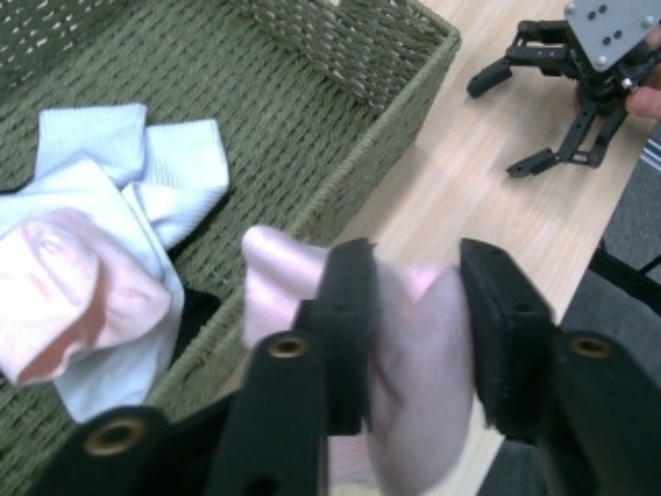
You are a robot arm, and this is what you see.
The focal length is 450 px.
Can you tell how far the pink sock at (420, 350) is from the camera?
8.4 cm
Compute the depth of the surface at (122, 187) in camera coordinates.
30.4 cm
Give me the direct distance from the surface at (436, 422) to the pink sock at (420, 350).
1.4 cm
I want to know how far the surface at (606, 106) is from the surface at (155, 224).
34.2 cm
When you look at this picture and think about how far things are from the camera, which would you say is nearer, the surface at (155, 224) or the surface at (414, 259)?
the surface at (155, 224)
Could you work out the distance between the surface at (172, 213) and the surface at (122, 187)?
3.6 cm
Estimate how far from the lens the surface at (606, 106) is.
33.1 cm
